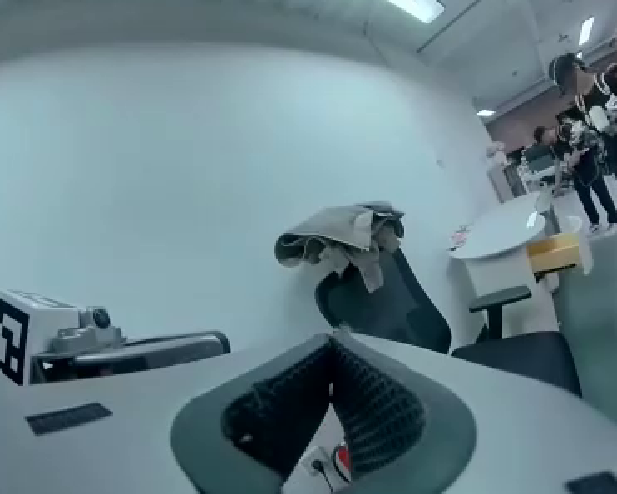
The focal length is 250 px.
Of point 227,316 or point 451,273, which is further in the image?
point 451,273

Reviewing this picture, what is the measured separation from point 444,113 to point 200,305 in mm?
2659

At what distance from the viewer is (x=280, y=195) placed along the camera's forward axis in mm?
1002

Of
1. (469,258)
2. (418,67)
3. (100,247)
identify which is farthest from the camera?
(418,67)

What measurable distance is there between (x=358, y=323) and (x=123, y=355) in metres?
0.641

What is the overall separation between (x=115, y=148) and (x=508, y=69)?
5435 mm

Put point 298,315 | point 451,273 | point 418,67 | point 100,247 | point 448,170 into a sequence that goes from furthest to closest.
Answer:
point 418,67 > point 448,170 > point 451,273 > point 298,315 > point 100,247

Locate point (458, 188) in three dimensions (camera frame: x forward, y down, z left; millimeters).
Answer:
(1816, -453, -1228)

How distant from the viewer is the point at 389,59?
1.814 metres

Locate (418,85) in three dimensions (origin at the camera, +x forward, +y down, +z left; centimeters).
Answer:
(196.3, -152.9, -104.6)

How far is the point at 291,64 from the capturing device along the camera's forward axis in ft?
3.896

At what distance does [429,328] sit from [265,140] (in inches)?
40.19

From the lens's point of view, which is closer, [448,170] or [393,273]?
[393,273]

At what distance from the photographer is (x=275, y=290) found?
91.4 cm

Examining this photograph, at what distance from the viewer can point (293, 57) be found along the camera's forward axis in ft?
3.950

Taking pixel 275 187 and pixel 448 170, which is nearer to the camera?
pixel 275 187

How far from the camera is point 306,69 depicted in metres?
1.236

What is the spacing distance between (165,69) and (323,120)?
79.7 centimetres

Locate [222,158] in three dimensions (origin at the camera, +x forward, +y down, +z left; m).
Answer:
(0.907, -0.331, 0.338)

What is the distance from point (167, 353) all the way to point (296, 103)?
1.259 metres

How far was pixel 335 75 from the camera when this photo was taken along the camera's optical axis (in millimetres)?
1350

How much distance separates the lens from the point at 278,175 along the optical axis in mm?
1015

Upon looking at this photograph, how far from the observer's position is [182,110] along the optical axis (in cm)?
85.3
